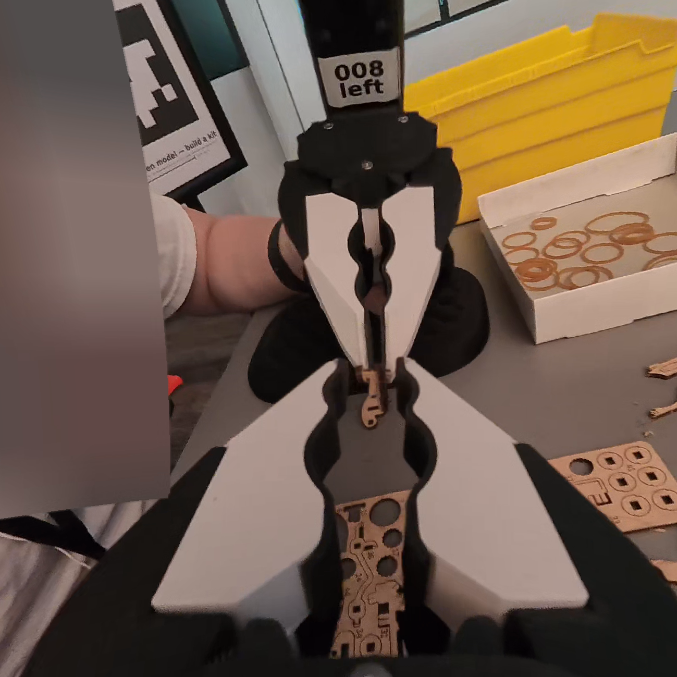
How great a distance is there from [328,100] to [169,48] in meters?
0.665

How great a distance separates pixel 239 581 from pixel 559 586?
0.050 meters

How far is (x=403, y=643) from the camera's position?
146 millimetres

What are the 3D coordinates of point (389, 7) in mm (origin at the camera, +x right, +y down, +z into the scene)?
(23, -135, 196)

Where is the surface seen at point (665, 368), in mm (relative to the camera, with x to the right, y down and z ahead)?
(171, 16, 203)

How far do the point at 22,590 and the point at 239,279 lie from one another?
0.285 m

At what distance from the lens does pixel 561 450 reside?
0.623ft

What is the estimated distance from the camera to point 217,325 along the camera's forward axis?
2.305 m

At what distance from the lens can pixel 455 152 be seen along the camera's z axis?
0.393 metres

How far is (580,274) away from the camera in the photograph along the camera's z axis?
0.297m

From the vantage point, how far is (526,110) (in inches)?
14.41

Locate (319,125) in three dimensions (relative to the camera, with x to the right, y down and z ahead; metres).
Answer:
(-0.008, -0.110, 0.246)

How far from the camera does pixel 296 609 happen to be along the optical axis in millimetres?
66

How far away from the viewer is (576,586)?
0.188 feet

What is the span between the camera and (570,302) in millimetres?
237

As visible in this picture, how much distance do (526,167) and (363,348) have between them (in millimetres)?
318
